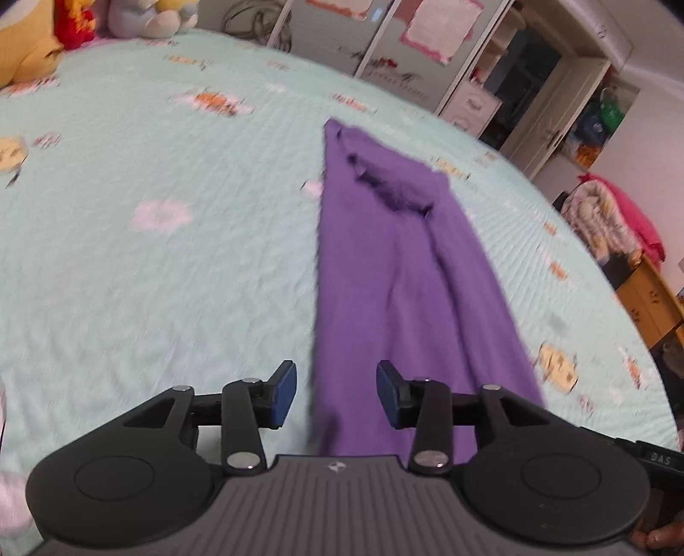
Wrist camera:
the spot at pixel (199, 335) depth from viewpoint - 18.1 centimetres.
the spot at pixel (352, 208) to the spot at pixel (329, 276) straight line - 12.9 centimetres.
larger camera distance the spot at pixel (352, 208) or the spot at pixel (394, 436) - The spot at pixel (352, 208).
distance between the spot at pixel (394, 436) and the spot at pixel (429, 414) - 12.1 centimetres.
